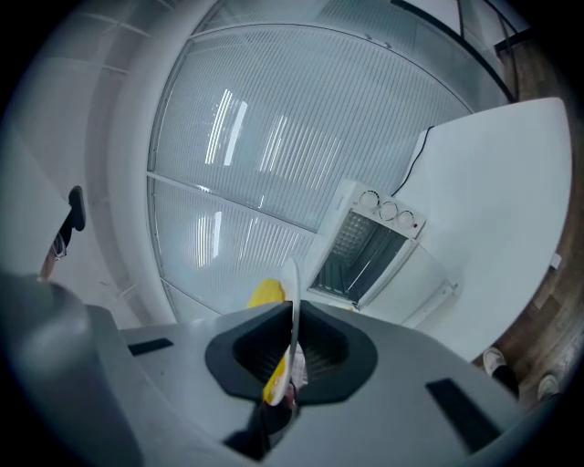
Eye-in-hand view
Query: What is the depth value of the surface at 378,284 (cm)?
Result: 44.6
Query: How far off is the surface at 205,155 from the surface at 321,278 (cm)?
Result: 85.6
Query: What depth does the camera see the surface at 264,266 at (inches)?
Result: 32.5
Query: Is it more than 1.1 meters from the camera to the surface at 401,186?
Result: No.
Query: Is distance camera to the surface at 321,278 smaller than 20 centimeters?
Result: No.
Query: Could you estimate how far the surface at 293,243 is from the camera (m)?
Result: 0.732
